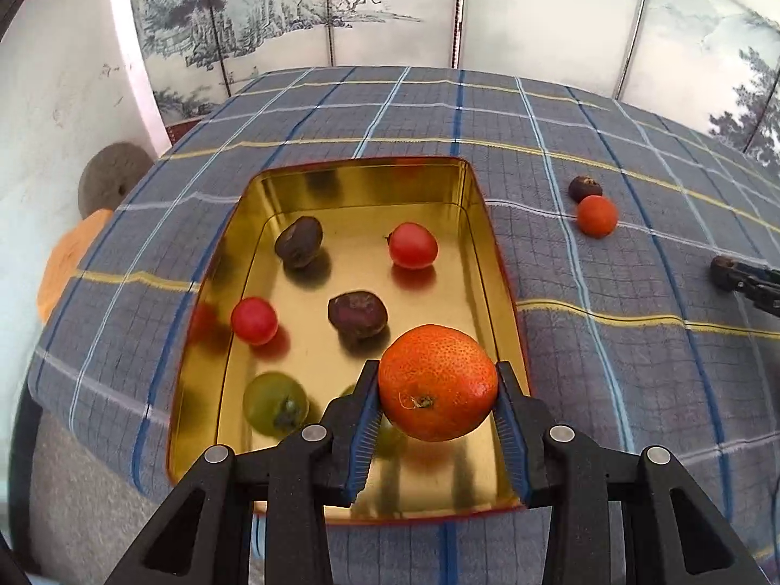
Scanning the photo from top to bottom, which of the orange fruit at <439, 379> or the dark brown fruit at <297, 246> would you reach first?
the dark brown fruit

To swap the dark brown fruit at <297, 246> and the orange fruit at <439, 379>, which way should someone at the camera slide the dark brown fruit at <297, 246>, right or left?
right

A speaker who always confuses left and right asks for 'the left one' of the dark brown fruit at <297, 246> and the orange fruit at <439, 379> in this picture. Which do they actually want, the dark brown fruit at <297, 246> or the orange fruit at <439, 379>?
the orange fruit

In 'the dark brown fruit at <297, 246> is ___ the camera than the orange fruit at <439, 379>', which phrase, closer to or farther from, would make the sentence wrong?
closer to

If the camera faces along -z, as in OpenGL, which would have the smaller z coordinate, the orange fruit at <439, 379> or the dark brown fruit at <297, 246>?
the dark brown fruit

